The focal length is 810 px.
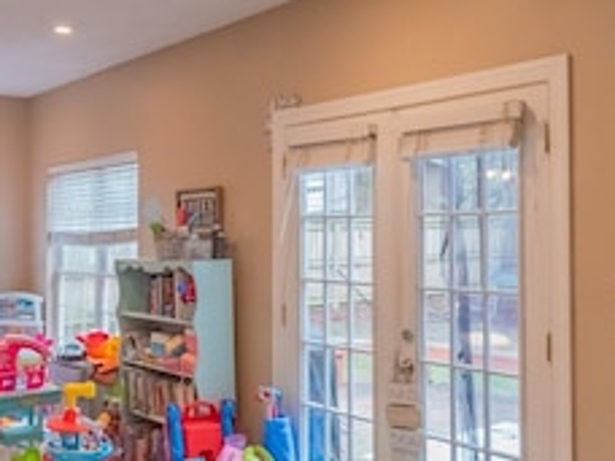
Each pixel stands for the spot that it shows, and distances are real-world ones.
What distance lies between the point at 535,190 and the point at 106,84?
12.6 ft

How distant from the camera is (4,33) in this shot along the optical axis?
5.00 meters

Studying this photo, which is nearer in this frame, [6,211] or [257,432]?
[257,432]

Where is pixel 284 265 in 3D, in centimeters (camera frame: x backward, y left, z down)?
(-451, 15, 19)

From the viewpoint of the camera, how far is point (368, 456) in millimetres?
4112

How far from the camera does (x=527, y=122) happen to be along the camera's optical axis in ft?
11.1

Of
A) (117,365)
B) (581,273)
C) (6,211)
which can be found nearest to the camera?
(581,273)

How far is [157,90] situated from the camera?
5541 millimetres

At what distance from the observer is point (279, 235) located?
453 cm

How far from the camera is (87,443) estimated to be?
12.1ft

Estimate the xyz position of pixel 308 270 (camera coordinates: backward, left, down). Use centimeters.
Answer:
(-443, 1, 22)

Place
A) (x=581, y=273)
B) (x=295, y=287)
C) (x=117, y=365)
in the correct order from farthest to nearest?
(x=117, y=365) → (x=295, y=287) → (x=581, y=273)

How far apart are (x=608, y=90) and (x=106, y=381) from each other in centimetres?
374

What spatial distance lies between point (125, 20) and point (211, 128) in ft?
2.76

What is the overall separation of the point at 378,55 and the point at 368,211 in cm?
76

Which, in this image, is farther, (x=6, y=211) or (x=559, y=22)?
(x=6, y=211)

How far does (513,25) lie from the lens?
11.3 ft

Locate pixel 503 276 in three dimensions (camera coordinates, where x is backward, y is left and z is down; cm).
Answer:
(-349, -79, 19)

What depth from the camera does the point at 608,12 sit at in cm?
312

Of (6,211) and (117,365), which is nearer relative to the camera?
(117,365)

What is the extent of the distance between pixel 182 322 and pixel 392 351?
4.76 ft

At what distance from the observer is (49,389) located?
4.45 m

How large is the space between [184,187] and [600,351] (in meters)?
2.93
